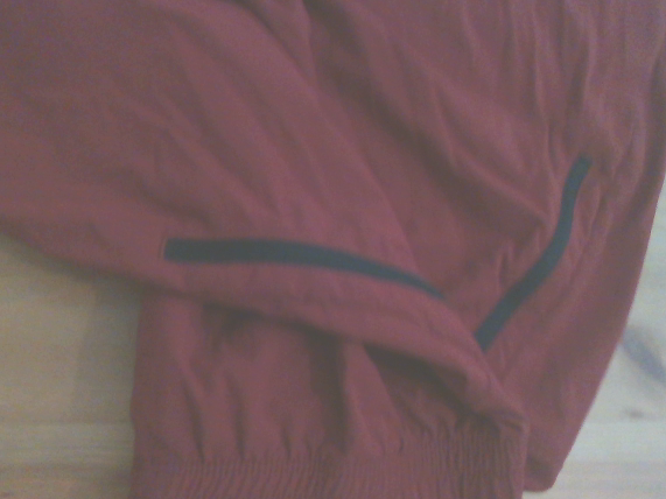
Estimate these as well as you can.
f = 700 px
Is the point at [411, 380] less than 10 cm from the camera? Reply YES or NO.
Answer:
NO.
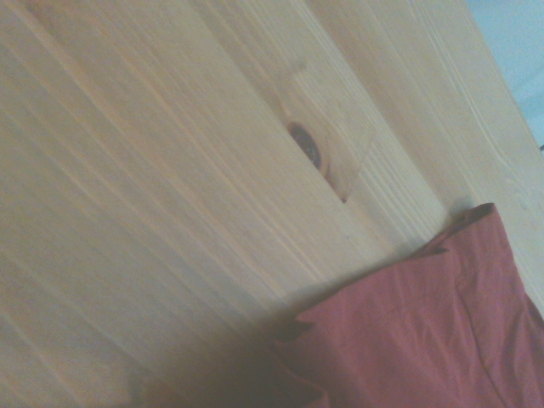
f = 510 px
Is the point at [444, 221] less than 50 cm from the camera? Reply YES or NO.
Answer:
YES.
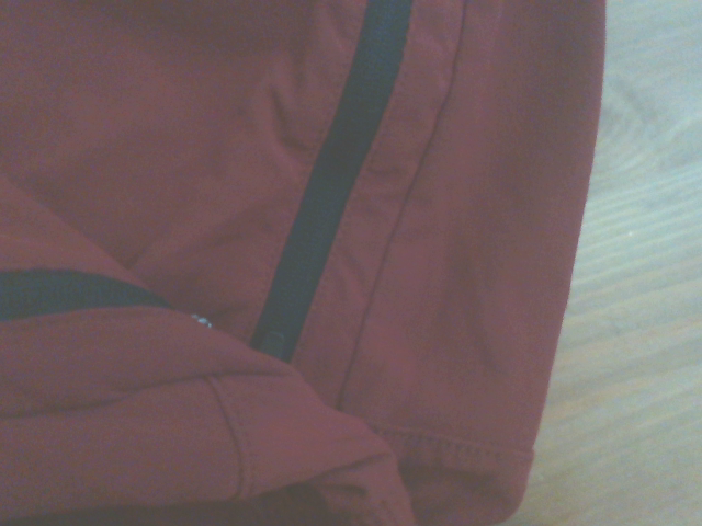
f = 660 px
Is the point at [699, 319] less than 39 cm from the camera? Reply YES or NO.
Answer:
YES.
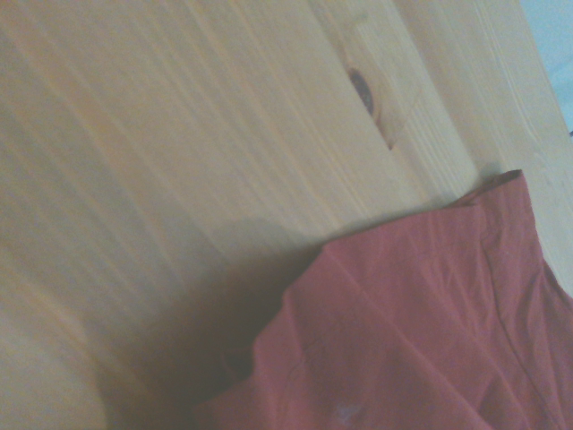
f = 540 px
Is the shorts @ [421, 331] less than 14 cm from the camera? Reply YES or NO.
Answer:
NO.
